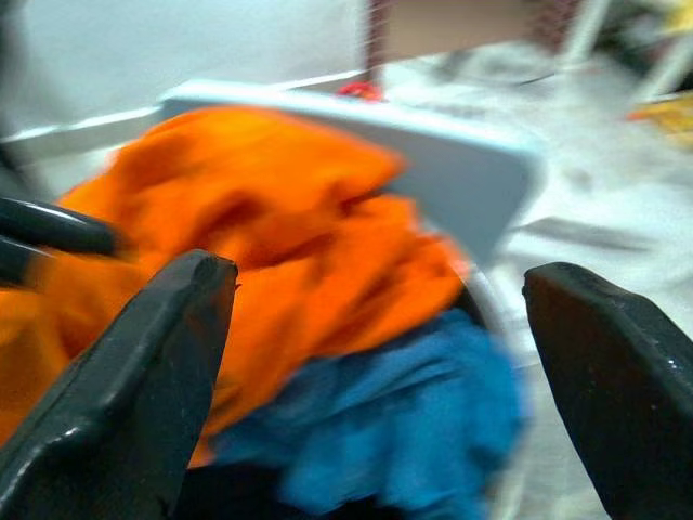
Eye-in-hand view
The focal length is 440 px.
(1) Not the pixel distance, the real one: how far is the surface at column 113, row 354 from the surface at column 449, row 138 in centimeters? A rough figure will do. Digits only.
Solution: 35
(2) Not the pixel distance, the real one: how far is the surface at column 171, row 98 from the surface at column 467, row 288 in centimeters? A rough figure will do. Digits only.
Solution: 30
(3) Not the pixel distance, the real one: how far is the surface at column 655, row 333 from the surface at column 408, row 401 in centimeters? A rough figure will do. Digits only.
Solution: 18
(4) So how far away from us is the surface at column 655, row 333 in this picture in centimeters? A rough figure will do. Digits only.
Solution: 7
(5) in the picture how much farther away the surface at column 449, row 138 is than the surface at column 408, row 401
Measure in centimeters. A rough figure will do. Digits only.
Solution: 13
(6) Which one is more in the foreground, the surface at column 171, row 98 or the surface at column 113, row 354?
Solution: surface at column 113, row 354
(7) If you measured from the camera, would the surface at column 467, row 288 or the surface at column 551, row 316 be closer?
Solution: surface at column 551, row 316
